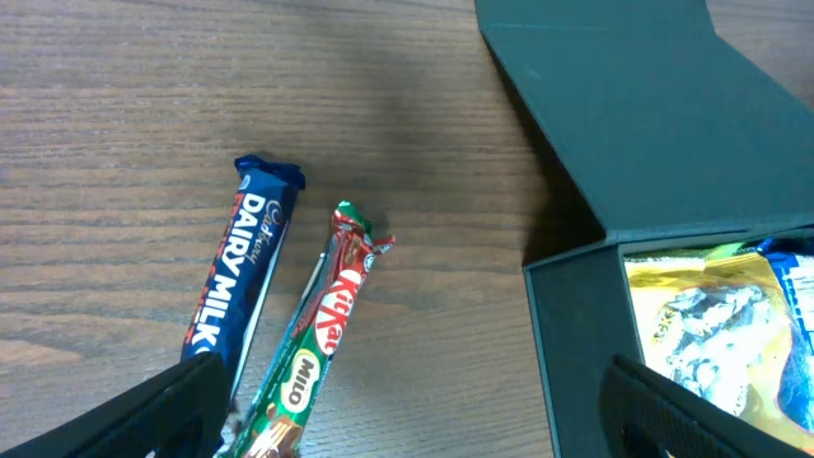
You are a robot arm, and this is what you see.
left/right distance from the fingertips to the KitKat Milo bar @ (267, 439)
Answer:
Left 2.4 inches.
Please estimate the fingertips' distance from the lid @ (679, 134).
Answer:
About 8.7 inches.
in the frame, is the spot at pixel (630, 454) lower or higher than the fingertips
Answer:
Lower.
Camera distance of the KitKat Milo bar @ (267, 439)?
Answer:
About 7.1 inches.
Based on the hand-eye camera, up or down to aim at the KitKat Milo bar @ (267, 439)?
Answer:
Down.
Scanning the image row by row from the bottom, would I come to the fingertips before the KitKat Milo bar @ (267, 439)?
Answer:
No.
